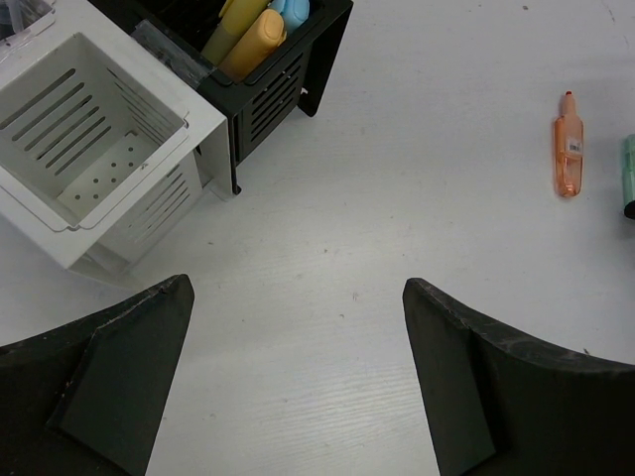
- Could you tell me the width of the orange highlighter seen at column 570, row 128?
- ~0.025 meters.
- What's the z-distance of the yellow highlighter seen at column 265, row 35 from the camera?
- ~0.213 meters.
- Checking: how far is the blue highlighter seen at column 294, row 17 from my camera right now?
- ~0.221 meters.
